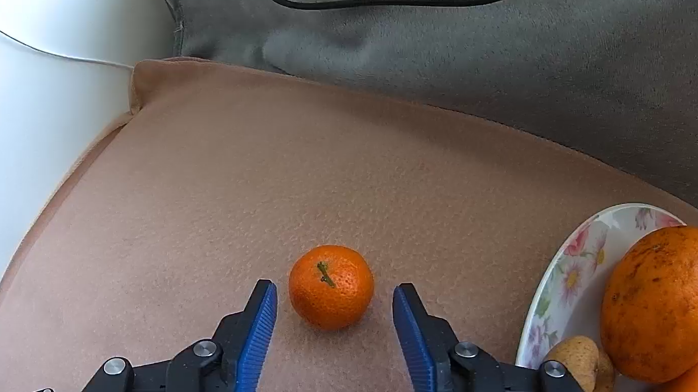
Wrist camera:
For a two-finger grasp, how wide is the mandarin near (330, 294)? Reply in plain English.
Best guess: 3.6 cm.
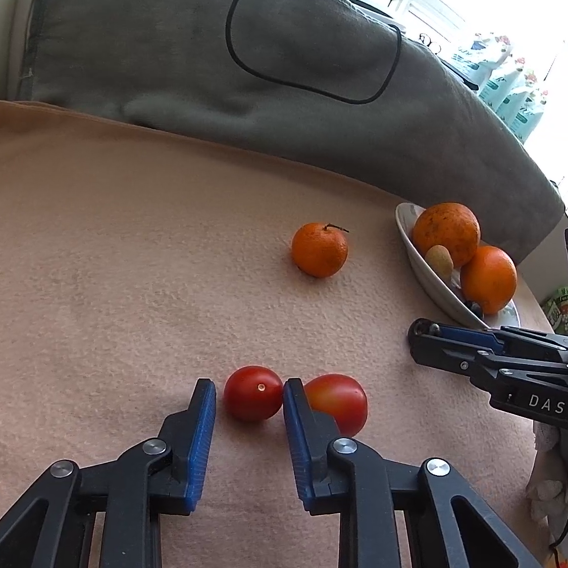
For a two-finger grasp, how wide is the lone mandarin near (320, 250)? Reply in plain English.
Best guess: 3.8 cm.
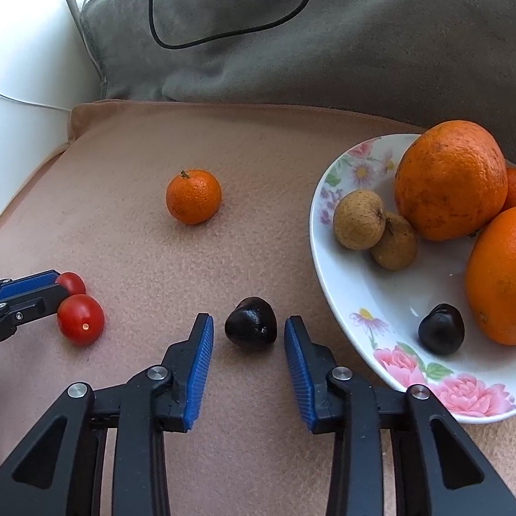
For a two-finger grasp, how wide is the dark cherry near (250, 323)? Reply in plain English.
Best guess: 2.3 cm.
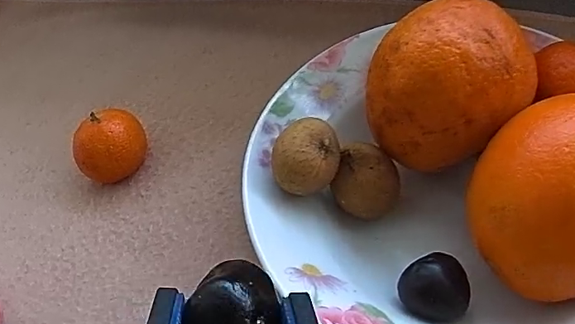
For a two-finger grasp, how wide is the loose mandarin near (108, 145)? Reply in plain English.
Best guess: 3.7 cm.
